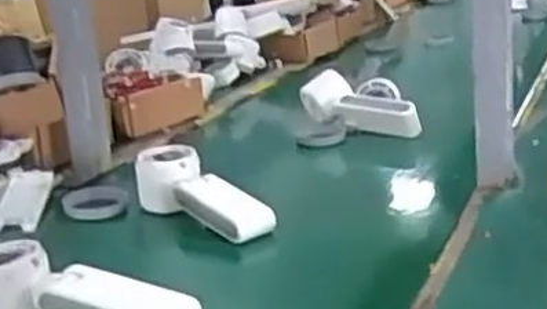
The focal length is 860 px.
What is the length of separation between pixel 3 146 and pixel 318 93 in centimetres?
38.2

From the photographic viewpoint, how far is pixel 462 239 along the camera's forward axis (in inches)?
27.04

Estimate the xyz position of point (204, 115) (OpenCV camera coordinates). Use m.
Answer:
(-0.092, -0.053, 1.174)

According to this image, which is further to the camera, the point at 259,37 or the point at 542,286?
the point at 259,37

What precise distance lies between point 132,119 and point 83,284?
0.489m

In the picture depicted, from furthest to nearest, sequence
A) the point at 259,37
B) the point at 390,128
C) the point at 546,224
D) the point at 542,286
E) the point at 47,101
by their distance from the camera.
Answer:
the point at 259,37, the point at 390,128, the point at 47,101, the point at 546,224, the point at 542,286

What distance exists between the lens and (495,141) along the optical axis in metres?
0.783

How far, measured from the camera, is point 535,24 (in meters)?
1.820

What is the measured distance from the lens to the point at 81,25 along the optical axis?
93.7cm

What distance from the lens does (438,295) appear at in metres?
0.588

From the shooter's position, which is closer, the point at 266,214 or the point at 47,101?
the point at 266,214

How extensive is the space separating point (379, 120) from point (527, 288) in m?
0.478

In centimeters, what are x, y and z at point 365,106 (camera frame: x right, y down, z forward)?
(11.3, -5.8, 104.9)

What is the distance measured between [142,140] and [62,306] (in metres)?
0.497

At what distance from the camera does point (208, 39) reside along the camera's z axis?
4.535 ft

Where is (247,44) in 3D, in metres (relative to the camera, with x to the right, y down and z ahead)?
(-0.042, -0.177, 1.395)

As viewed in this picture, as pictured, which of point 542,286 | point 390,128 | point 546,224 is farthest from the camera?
point 390,128

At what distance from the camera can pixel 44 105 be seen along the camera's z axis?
3.088 ft

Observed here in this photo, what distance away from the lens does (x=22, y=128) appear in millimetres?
953

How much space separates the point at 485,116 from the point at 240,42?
0.679 metres

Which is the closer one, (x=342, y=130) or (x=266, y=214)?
(x=266, y=214)

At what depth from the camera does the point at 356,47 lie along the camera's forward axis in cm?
161.8

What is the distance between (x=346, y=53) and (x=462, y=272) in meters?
1.022
